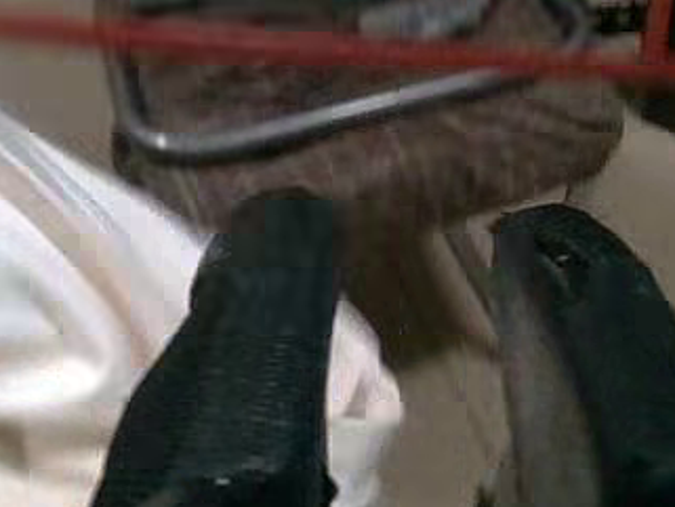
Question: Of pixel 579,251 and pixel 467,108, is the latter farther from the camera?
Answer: Yep.

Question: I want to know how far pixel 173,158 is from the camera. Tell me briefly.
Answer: About 0.665 m.

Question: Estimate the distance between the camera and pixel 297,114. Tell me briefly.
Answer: About 0.686 m from the camera.

